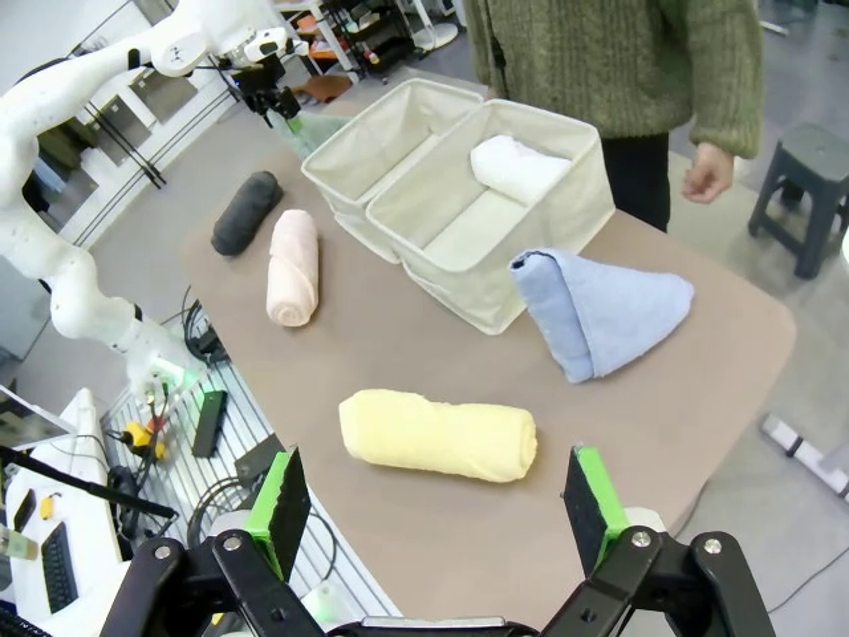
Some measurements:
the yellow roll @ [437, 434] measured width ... 8 centimeters
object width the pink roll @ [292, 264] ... 9 centimeters
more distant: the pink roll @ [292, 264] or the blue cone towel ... the pink roll
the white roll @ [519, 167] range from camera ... 67 centimeters
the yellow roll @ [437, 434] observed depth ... 52 centimeters
